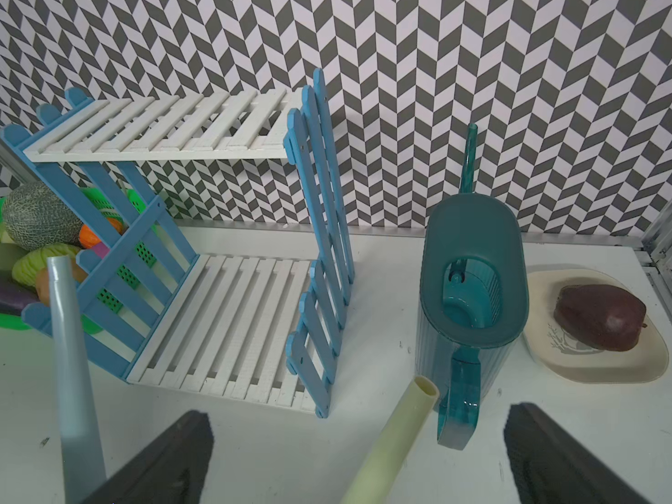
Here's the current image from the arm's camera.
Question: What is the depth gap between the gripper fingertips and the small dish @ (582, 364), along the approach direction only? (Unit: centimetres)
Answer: 20.4

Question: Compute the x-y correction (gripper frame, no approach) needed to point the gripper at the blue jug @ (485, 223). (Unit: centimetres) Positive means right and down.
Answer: 14.8, 3.0

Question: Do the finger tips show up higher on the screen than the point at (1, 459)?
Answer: yes

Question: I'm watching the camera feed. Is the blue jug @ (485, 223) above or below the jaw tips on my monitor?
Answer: above

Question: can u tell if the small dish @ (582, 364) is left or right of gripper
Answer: right

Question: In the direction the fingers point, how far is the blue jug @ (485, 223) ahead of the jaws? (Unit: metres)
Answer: 0.204

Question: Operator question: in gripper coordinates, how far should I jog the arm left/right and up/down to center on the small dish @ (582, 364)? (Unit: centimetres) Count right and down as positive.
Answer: 30.3, 20.0

